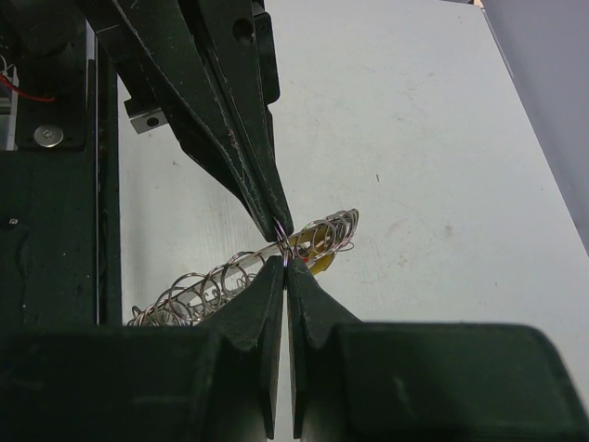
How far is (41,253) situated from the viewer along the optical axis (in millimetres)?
376

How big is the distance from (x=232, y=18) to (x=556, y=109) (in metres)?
0.716

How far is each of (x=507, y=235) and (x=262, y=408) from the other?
0.595 metres

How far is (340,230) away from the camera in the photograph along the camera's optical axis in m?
0.188

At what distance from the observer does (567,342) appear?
1.710 feet

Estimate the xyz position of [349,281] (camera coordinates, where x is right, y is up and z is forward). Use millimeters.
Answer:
(70, -77, 462)

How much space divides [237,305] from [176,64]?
0.092m

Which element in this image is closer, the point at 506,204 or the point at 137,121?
the point at 137,121

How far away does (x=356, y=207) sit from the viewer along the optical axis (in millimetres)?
504

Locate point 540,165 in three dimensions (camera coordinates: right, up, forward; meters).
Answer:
(0.432, 0.097, 0.638)

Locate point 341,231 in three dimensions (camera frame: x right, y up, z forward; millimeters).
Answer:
(24, -6, 189)

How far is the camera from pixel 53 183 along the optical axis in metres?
0.403

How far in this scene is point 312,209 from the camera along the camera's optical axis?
485 millimetres

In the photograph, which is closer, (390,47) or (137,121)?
(137,121)

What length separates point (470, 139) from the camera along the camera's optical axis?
2.011 ft

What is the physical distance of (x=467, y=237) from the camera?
53.9 cm

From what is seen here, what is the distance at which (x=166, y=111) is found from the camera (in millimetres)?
166

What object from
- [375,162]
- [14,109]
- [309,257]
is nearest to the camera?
[309,257]

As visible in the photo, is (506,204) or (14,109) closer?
(14,109)

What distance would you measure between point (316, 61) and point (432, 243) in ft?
1.096

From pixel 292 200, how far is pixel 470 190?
29.4 cm

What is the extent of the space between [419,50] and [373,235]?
0.385 meters

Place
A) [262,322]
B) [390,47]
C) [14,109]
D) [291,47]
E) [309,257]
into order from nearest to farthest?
1. [262,322]
2. [309,257]
3. [14,109]
4. [291,47]
5. [390,47]
